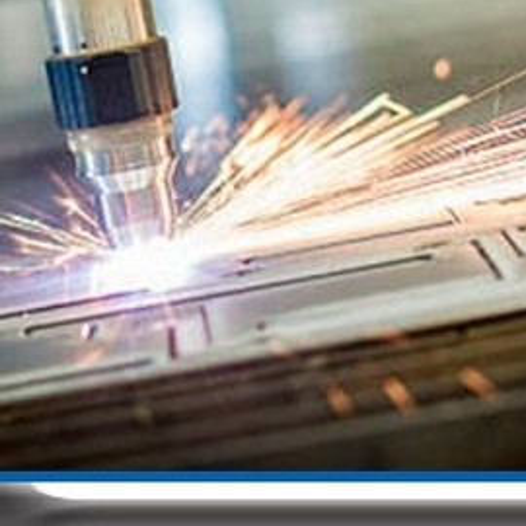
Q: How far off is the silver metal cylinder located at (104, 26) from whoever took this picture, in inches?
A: I'd say 47.2 inches.
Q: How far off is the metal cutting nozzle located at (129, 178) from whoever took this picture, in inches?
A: I'd say 49.6 inches.
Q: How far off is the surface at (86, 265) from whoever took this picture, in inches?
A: I'd say 48.1 inches.
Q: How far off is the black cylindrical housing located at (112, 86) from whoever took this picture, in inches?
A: I'd say 47.3 inches.
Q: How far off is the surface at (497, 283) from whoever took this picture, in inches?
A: I'd say 43.7 inches.
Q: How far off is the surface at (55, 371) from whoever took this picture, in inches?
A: I'd say 43.0 inches.
